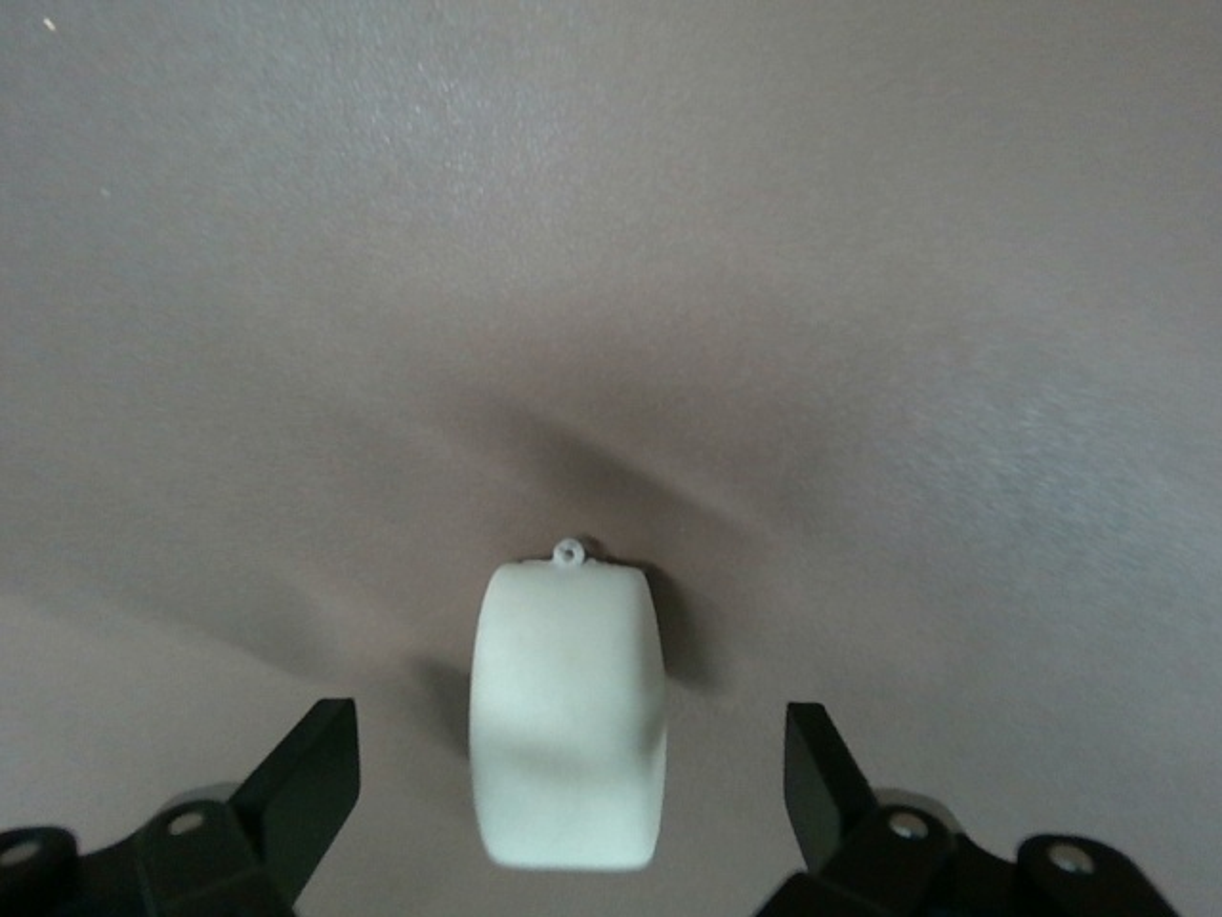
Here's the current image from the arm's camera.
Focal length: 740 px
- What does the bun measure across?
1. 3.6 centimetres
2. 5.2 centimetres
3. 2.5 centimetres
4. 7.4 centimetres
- 1
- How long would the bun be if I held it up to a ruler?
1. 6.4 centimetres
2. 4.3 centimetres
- 1
